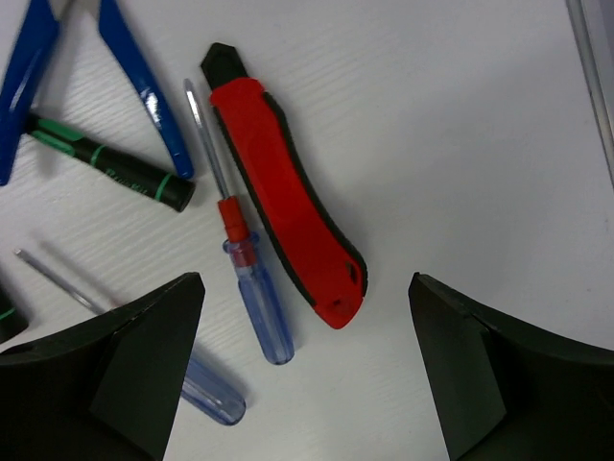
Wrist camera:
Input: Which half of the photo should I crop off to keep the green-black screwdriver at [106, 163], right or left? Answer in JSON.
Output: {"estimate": "right"}
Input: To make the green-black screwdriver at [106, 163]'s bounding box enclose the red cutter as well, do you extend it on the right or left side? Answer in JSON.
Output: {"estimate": "right"}
